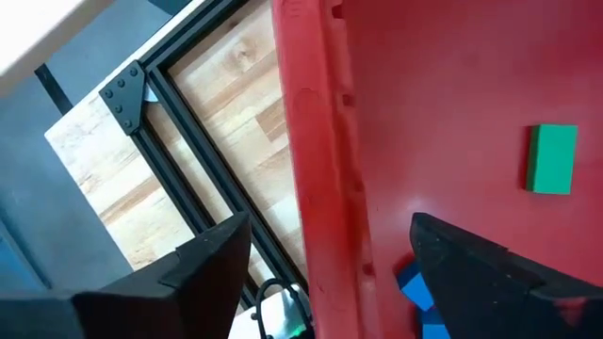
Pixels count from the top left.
Operator: what's the forward distance to the green block from the fingertips along the gripper's pointing direction
I need it in centimetres.
Robot: about 16.7 centimetres
Operator: You're trying to reach the green block. Move left or right?
Robot: right
